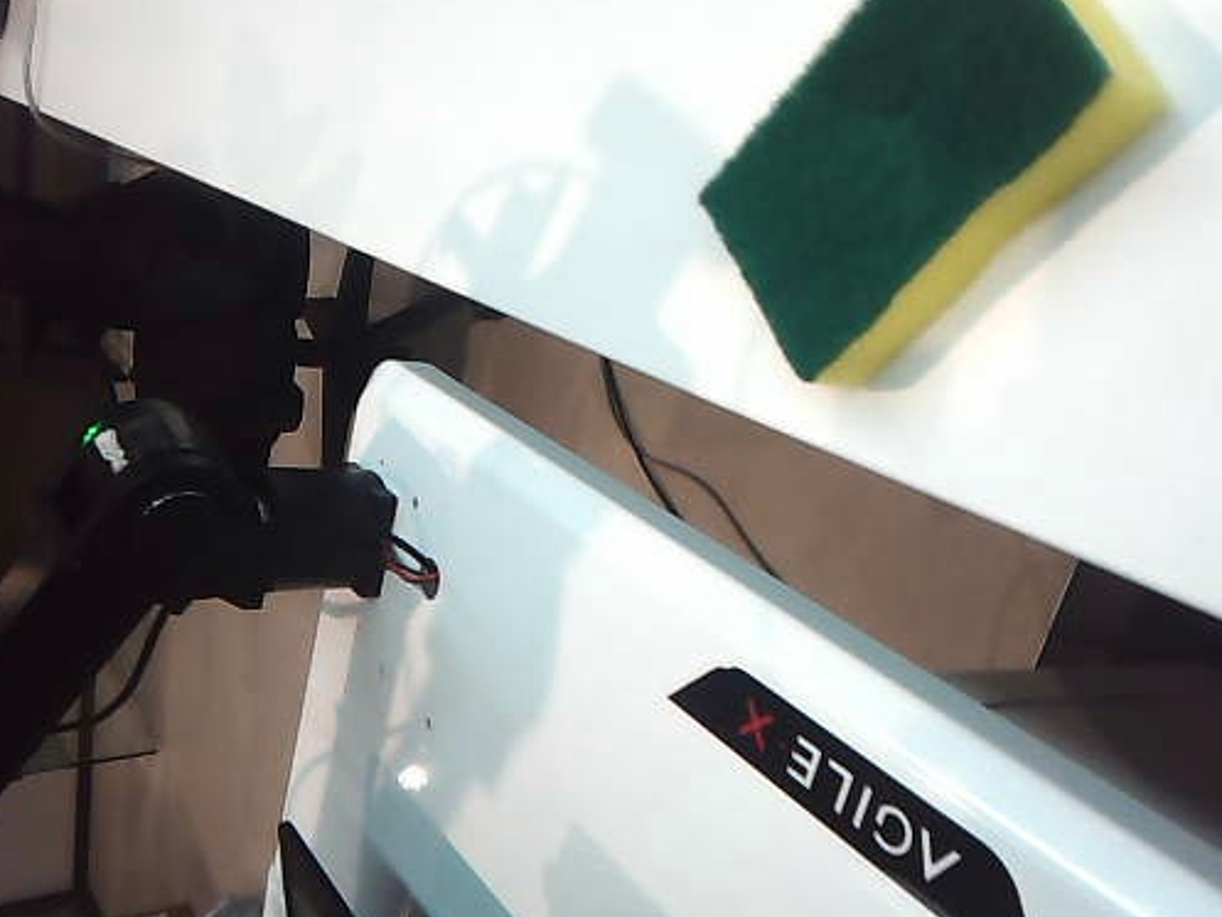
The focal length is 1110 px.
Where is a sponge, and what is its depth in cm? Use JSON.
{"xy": [979, 82], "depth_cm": 25.4}
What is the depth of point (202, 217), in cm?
172.7
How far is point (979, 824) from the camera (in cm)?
29.4
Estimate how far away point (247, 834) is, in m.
3.033
